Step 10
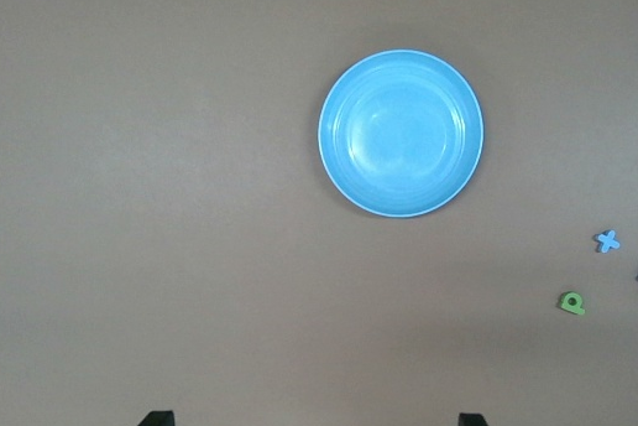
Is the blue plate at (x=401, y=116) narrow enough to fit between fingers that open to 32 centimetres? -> yes
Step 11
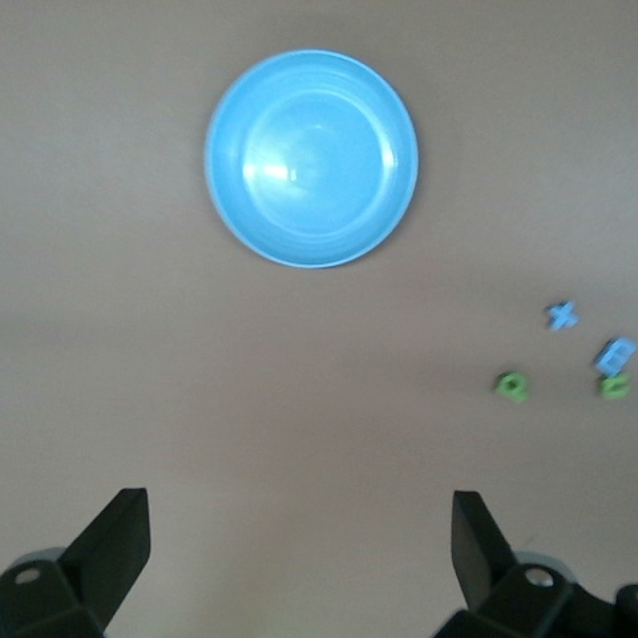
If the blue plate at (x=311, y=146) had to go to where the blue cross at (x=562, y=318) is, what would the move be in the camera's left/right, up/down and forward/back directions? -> 26 centimetres right / 17 centimetres down / 3 centimetres forward
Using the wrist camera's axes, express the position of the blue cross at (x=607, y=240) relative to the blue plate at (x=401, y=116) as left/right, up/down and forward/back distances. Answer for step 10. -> 27 centimetres right / 15 centimetres down / 1 centimetre forward
